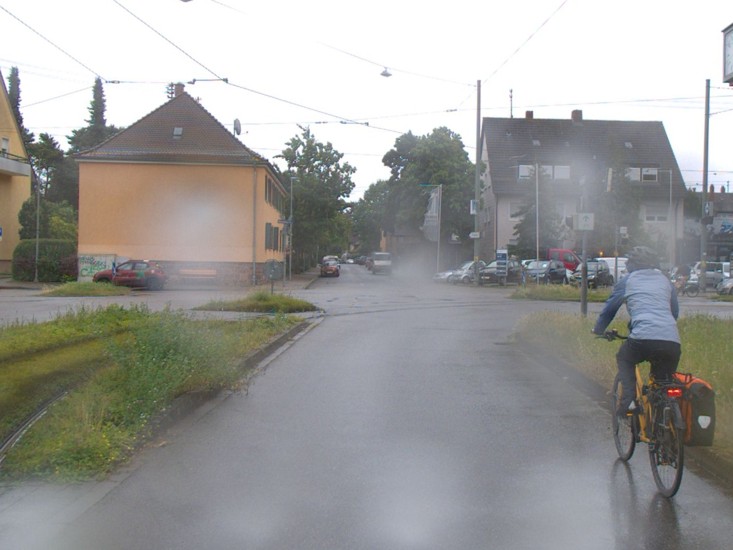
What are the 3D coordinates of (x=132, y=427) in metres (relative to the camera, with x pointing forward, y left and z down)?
(6.95, 1.91, 1.18)

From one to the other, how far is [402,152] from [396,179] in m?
2.27

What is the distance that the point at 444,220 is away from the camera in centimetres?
6529

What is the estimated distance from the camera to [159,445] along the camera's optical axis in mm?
6892

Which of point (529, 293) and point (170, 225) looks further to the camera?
point (170, 225)

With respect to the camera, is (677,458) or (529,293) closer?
(677,458)

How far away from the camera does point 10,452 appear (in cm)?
647

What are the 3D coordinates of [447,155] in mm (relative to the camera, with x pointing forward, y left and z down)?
(65900, -6425, -9046)

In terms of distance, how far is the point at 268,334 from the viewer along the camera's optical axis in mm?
15595

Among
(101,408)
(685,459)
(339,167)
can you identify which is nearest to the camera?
(685,459)

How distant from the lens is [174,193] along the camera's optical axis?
48.1 m

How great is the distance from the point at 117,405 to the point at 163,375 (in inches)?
17.9

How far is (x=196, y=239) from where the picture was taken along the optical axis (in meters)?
48.2

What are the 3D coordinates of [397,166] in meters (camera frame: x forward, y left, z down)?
(71.45, -2.68, -8.90)

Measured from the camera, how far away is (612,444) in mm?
5592

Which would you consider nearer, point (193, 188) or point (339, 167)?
point (193, 188)

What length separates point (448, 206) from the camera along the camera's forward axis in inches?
2541

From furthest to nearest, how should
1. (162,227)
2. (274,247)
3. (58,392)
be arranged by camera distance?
(274,247) > (162,227) > (58,392)

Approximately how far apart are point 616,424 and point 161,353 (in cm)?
457

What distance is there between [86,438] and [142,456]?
0.45 meters

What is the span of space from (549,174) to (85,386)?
63.2 meters

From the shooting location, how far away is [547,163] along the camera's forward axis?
2712 inches

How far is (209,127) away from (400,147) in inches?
993
